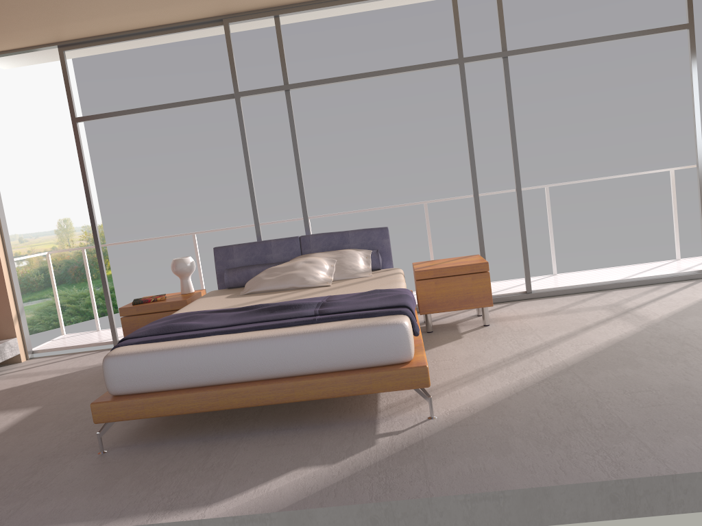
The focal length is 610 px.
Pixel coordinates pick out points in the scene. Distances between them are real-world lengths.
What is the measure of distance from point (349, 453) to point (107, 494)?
1217 mm

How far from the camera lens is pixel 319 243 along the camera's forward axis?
5.70 m

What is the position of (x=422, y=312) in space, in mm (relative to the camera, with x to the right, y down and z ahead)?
(616, 428, 5231)

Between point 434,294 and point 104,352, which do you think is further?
point 104,352

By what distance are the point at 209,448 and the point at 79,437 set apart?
1.06m

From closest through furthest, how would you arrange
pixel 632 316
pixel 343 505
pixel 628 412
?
pixel 343 505 < pixel 628 412 < pixel 632 316

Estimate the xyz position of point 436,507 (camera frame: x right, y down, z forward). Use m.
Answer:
(0.36, 1.03, 2.57)

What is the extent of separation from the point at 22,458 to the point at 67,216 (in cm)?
2172

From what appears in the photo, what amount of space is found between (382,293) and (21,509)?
2360mm

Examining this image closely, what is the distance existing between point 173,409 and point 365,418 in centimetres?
111

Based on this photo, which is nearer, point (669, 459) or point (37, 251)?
point (669, 459)

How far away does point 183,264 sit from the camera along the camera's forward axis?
564cm

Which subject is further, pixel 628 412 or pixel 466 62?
pixel 466 62

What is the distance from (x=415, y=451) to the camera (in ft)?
9.92

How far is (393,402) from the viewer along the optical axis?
147 inches

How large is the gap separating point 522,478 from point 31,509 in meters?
2.34

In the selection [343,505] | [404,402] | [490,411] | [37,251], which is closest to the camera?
[343,505]

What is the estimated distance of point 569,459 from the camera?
2721 mm

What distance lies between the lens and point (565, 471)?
262 cm

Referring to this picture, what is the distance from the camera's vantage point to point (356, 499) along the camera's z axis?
104 inches

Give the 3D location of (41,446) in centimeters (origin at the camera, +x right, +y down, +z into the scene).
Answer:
(-194, 115, 380)

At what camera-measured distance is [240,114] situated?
6024mm

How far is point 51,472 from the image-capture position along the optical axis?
3.38 metres
